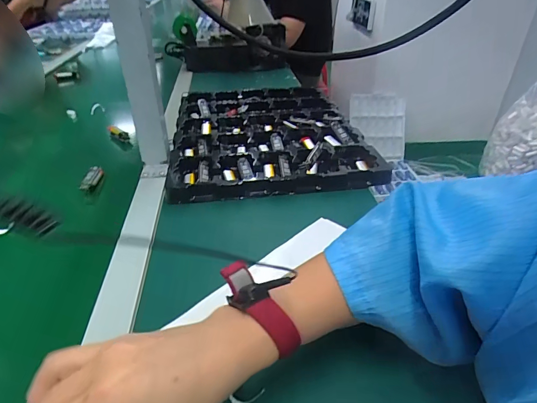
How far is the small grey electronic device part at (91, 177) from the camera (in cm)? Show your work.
Edge pixels: (99, 166), (82, 191)
Actual size ≈ 4.5 cm
Size in the image = sqrt((99 - 82)^2 + (191 - 166)^2) = 30 px
Focal length ≈ 360 px
Distance = focal length * actual size / size in the image = 360 * 4.5 / 30 = 54.0 cm
